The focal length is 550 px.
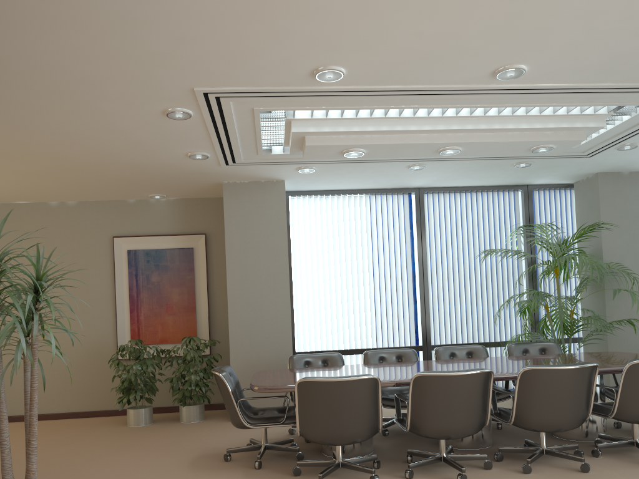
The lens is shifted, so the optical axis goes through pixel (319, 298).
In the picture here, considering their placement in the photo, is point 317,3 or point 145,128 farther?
point 145,128

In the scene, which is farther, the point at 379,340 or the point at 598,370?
the point at 379,340

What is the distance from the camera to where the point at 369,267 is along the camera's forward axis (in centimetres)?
790

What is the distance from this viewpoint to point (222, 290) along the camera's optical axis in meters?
7.89

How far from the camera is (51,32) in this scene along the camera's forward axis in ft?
10.5

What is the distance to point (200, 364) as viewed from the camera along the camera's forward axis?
7139 mm

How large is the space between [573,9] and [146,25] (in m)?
2.48

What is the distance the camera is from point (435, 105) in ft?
15.3

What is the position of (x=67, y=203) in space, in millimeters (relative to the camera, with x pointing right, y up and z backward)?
(-3539, 1327, -7735)

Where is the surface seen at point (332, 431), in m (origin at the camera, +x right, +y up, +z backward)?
(0.10, -1.01, -4.15)

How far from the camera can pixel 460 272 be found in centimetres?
801

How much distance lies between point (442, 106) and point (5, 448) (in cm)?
406

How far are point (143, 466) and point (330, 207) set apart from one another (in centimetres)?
440

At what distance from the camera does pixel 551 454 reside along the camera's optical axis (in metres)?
4.50

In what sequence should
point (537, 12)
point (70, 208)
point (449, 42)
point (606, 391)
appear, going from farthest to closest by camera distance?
point (70, 208), point (606, 391), point (449, 42), point (537, 12)

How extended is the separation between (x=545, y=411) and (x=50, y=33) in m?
4.24

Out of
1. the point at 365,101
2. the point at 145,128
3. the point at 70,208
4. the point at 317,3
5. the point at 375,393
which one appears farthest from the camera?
the point at 70,208

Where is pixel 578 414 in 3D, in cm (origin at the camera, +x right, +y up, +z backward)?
(202, -91, -429)

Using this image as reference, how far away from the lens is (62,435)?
6.59 metres

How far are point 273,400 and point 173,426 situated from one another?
127 centimetres

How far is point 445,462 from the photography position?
14.6ft

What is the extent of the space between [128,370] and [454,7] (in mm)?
5732

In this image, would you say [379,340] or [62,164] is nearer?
[62,164]
